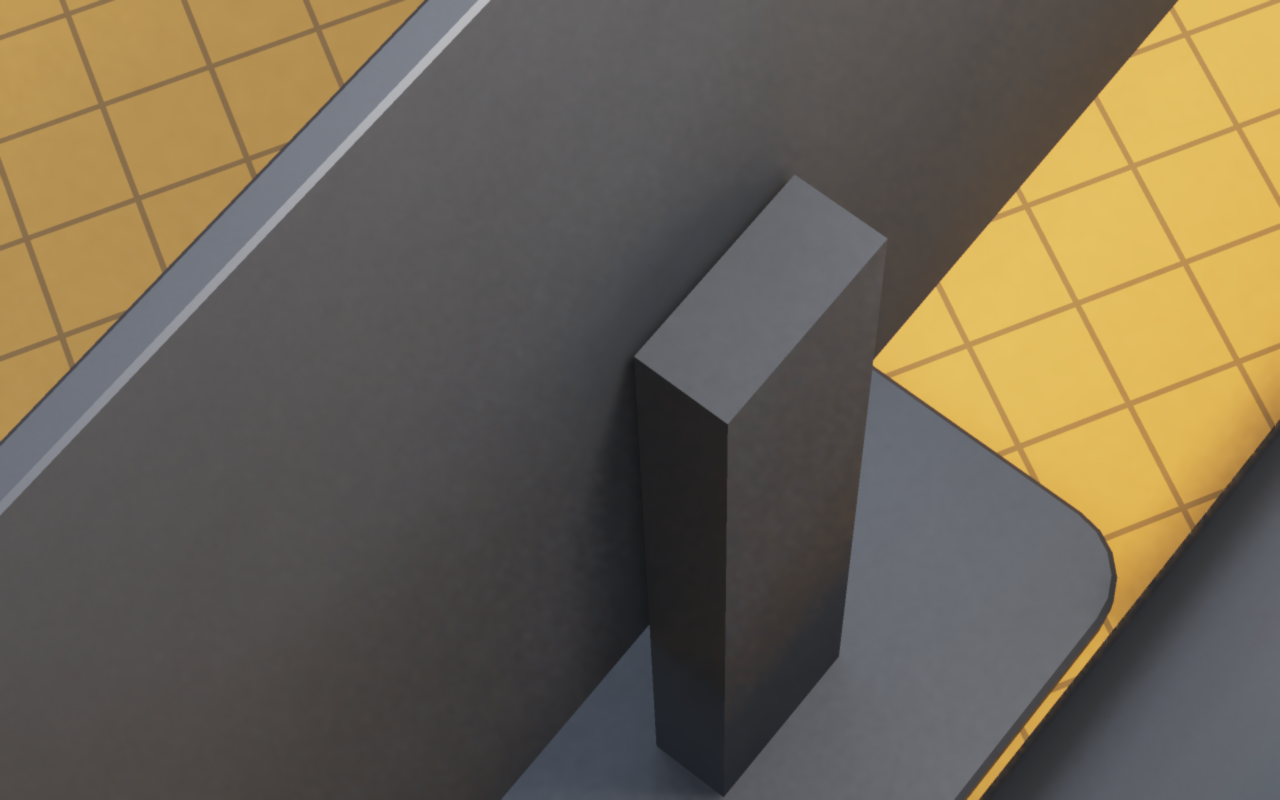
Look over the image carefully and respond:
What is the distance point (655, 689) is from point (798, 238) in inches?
8.71

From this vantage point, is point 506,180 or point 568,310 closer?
point 506,180

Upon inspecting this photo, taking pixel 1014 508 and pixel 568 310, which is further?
pixel 1014 508

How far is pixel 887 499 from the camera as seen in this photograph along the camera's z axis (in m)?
0.905

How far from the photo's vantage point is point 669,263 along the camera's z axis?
61.5 cm

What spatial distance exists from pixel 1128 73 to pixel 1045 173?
0.047 metres

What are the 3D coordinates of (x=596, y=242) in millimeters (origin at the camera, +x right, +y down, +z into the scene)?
(-8, -30, 570)

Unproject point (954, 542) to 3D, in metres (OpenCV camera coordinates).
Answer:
(0.094, 0.043, 0.898)

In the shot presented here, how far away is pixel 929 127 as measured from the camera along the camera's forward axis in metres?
0.719

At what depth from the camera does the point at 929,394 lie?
929 millimetres

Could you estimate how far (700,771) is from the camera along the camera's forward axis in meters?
0.863

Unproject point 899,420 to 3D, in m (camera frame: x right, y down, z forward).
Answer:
(0.079, 0.006, 0.915)

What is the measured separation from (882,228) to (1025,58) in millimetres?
60

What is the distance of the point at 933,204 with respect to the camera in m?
0.767

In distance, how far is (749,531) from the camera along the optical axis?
0.695 metres

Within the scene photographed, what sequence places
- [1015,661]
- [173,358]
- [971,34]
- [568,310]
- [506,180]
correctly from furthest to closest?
[1015,661]
[971,34]
[568,310]
[506,180]
[173,358]

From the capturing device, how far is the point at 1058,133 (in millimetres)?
836

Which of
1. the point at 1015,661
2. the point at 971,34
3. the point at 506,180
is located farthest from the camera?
the point at 1015,661

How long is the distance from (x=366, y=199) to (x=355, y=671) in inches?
6.41

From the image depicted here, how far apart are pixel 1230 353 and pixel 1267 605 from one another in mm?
535

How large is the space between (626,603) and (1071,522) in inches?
7.83

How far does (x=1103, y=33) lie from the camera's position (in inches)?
31.82

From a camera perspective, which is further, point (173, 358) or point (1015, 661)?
point (1015, 661)
